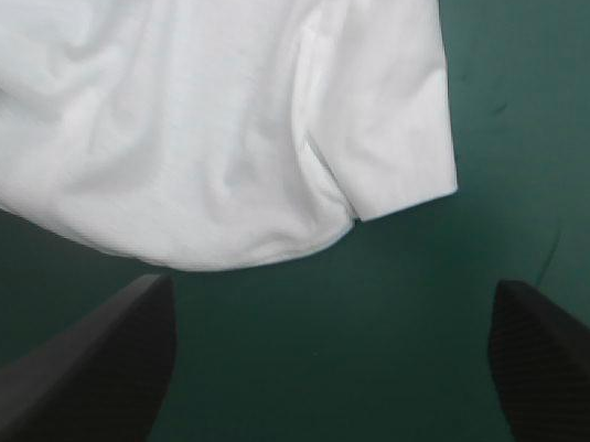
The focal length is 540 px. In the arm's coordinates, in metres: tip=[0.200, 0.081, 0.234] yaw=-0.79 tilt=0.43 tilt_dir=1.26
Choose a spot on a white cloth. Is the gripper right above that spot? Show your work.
White cloth: pixel (200, 101)
Going straight down, the gripper lands at: (391, 242)
Gap right in the picture ≈ -0.099 m
Gap up in the picture ≈ 0.070 m
Picture right, in the arm's axes = (cos(yaw), sin(yaw)) = (cos(-0.79), sin(-0.79)) = (0.704, -0.710)
Picture up, in the arm's axes = (-sin(yaw), cos(yaw)) = (0.710, 0.704)
Move = gap right * picture right + gap up * picture up = -0.099 * (0.704, -0.710) + 0.070 * (0.710, 0.704) = (-0.020, 0.120) m
Goal = tip + move = (0.200, 0.081) + (-0.020, 0.120) = (0.180, 0.201) m
Length of the move = sqrt((-0.020)^2 + 0.120^2) = 0.122 m
Lined up (within 0.02 m)? 0.122 >= 0.02, so no
